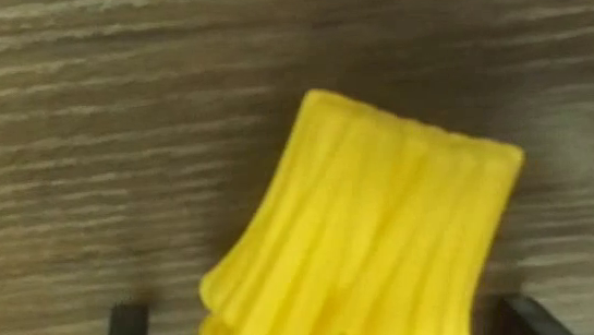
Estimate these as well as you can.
Give the depth of point (405, 207) relative to the camera.
A. 15 centimetres
B. 9 centimetres
C. 23 centimetres
Answer:
A
What is the distance between the camera and point (578, 123)?
A. 8 centimetres
B. 2 centimetres
C. 17 centimetres
D. 4 centimetres
Answer:
C
how far between point (367, 74) and point (247, 291)
A. 3 centimetres
B. 8 centimetres
C. 5 centimetres
D. 12 centimetres
Answer:
C
depth from camera for point (578, 327)
A. 18 centimetres
B. 35 centimetres
C. 9 centimetres
D. 70 centimetres
Answer:
A
So how far away from us is point (247, 291) in this picture?
A. 15 centimetres
B. 23 centimetres
C. 35 centimetres
D. 54 centimetres
Answer:
A
